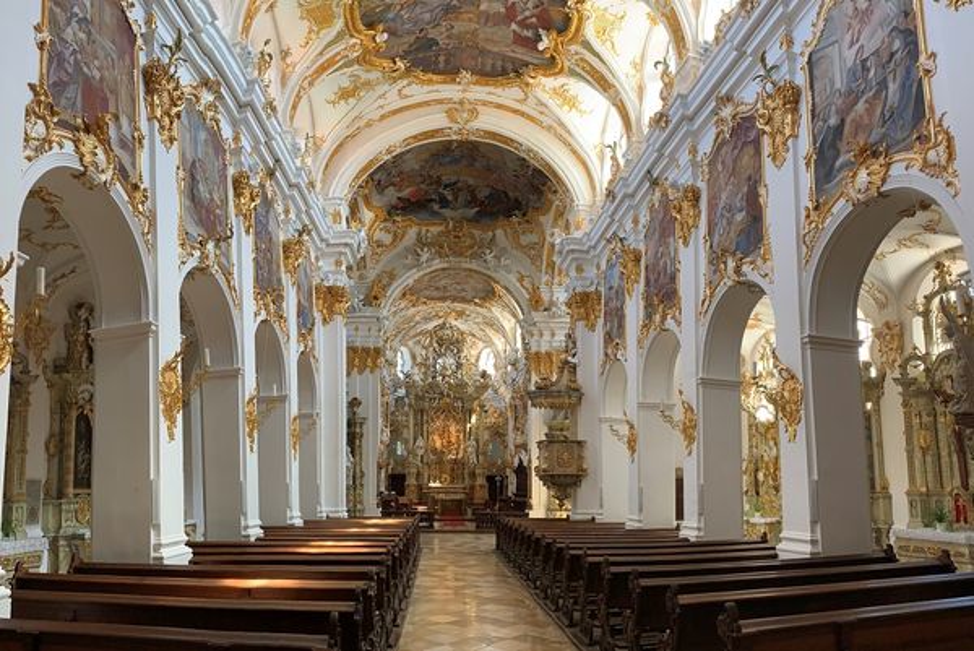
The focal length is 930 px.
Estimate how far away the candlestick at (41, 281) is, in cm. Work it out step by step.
Edge pixels: (41, 265), (41, 296)
True span ≈ 25.7 cm
Span in the image = 296 − 265 = 31 px
Depth = focal length × true span ÷ span in the image = 930 × 25.7 ÷ 31 = 771.0 cm
